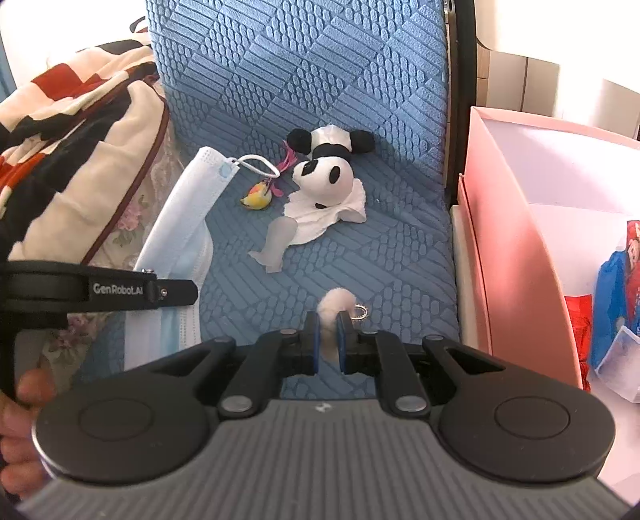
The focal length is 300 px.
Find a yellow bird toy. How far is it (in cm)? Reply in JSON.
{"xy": [256, 198], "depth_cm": 36.1}
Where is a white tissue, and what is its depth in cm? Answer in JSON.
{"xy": [316, 220], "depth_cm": 32.2}
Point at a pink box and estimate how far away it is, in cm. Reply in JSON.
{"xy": [516, 224], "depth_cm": 15.4}
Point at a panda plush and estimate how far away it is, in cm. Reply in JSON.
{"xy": [326, 172], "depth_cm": 29.0}
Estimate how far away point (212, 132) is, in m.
0.364
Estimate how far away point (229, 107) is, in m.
0.342
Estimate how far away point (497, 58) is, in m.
0.854
